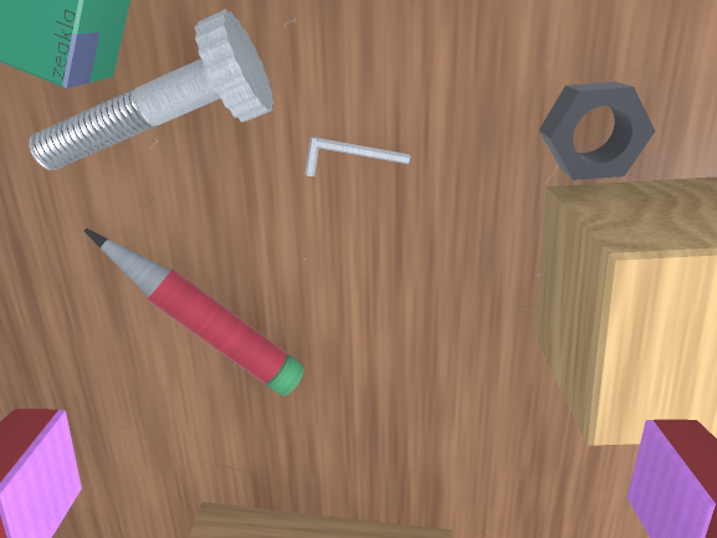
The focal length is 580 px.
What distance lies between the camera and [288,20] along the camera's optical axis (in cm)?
16.8

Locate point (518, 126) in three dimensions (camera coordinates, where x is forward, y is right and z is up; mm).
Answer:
(178, 50, 44)

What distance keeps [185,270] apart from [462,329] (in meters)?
0.101

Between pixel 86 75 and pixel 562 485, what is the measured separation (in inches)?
8.97

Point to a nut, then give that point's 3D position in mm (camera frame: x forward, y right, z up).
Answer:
[615,147], at (172, 77, 37)

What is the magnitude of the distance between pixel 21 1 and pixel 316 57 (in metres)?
0.077

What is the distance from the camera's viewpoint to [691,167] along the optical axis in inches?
7.16

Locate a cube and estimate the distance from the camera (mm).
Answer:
(650, 305), 139 mm

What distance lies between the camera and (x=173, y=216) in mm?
194

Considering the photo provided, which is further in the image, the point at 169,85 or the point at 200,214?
the point at 200,214

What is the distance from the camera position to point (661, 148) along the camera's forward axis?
18.0 cm

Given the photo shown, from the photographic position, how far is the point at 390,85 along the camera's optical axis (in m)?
0.174

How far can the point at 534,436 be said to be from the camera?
0.228 m

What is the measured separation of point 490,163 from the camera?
0.602 ft

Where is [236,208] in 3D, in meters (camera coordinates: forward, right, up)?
(0.192, -0.041, 0.020)

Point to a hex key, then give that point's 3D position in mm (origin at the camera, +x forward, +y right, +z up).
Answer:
(348, 149), at (180, -3, 38)

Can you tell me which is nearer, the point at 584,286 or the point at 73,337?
the point at 584,286

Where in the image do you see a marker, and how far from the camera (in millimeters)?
[206,318], 196 millimeters

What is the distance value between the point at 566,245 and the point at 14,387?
0.693 feet

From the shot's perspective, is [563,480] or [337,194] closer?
[337,194]

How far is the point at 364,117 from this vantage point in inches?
7.03

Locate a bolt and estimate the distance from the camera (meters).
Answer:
(167, 96), 0.158 meters
